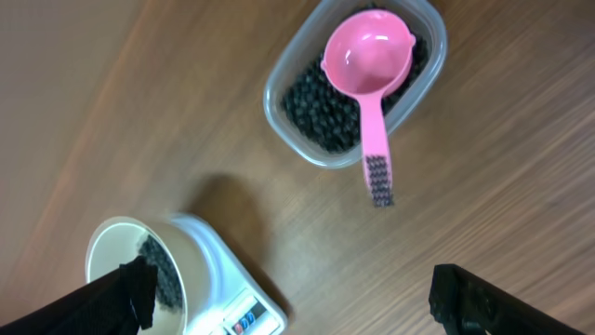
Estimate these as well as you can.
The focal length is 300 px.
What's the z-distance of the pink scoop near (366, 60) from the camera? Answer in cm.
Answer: Close to 27.1 cm.
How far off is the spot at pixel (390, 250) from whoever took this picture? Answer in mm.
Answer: Depth: 324 mm.
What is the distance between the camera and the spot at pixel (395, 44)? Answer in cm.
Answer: Close to 25.0 cm.
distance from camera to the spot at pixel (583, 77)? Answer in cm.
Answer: 24.9 cm, roughly.
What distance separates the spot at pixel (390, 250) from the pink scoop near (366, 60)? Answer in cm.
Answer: roughly 19.7 cm
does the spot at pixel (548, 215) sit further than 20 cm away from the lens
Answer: yes
